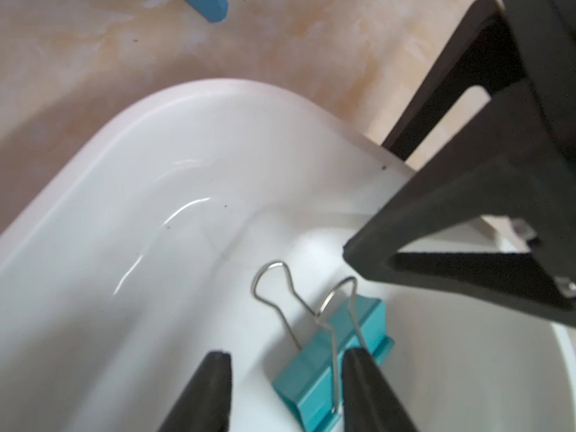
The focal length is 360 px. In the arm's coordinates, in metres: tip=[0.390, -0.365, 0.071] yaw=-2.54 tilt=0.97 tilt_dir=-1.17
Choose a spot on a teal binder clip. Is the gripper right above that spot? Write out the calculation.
Teal binder clip: pixel (308, 385)
Going straight down, the gripper lands at: (245, 367)
Offset right in the picture ≈ 0.022 m
Offset up in the picture ≈ -0.005 m
Picture right, in the arm's axes = (cos(yaw), sin(yaw)) = (cos(-2.54), sin(-2.54)) = (-0.824, -0.566)
Picture up, in the arm's axes = (-sin(yaw), cos(yaw)) = (0.566, -0.824)
Move = offset right × picture right + offset up × picture up = 0.022 × (-0.824, -0.566) + (-0.005) × (0.566, -0.824) = (-0.021, -0.008) m
Goal = tip + move = (0.390, -0.365) + (-0.021, -0.008) = (0.369, -0.373) m
Length of the move = √((-0.021)² + (-0.008)²) = 0.022 m
Lined up (within 0.02 m)? 0.022 ≥ 0.02, so no
